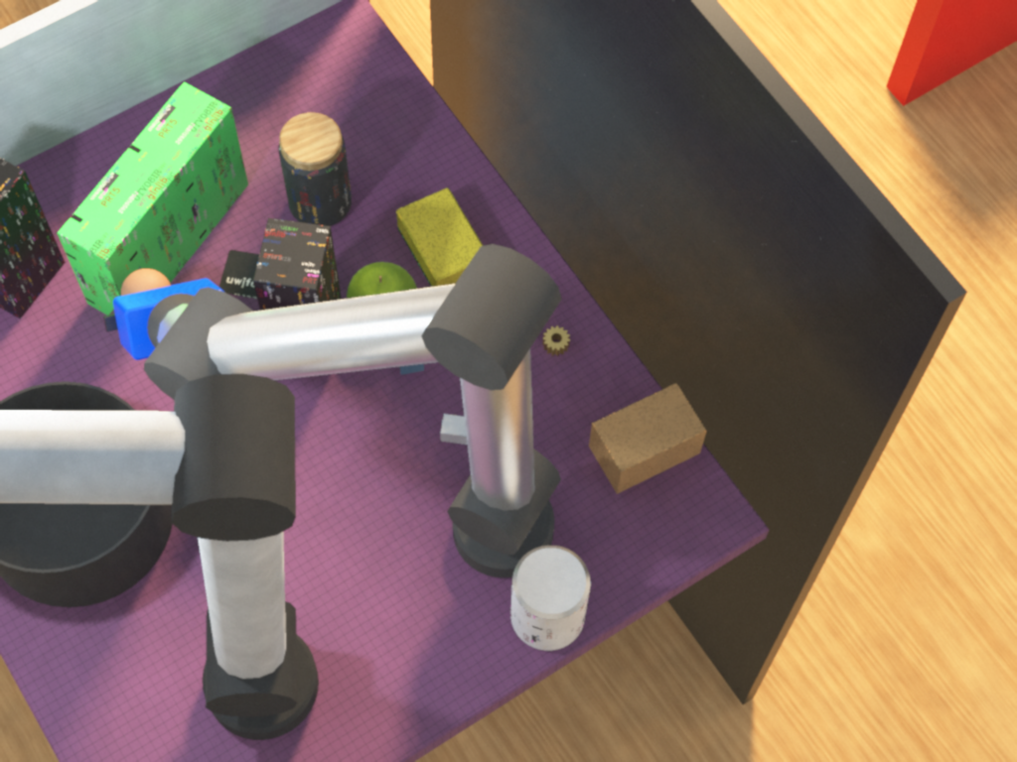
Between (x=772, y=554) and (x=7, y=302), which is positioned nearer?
(x=7, y=302)

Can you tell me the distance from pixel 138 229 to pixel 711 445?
764mm

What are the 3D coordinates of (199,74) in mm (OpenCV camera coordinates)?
(-359, -355, 2051)

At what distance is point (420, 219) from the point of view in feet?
6.322

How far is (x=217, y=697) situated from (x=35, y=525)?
0.329 meters

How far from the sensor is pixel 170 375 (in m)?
1.524

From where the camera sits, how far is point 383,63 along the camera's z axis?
2061 millimetres

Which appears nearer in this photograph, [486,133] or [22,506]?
[22,506]

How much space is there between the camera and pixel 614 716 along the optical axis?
2.627m

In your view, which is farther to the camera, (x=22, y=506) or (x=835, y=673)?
(x=835, y=673)

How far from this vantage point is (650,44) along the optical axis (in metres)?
1.730

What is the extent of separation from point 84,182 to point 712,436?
79.7 centimetres

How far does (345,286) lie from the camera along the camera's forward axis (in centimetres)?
193.5

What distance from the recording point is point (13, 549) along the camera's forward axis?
1.795 meters

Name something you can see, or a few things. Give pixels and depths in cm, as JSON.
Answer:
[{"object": "box", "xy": [157, 197], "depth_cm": 180.2}, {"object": "sponge", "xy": [438, 237], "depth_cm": 191.8}]

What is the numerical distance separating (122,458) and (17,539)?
0.651 meters

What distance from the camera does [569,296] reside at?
6.344ft

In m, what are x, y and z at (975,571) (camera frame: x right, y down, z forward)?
(0.722, 0.295, 2.732)
